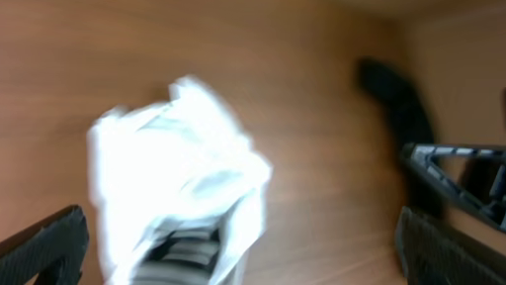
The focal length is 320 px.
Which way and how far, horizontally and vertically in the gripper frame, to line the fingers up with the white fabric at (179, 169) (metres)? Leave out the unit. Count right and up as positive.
-0.079, -0.165
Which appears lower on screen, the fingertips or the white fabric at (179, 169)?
the fingertips
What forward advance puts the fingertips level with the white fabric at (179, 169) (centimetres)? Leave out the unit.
24.3
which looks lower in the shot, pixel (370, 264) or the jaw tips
pixel (370, 264)
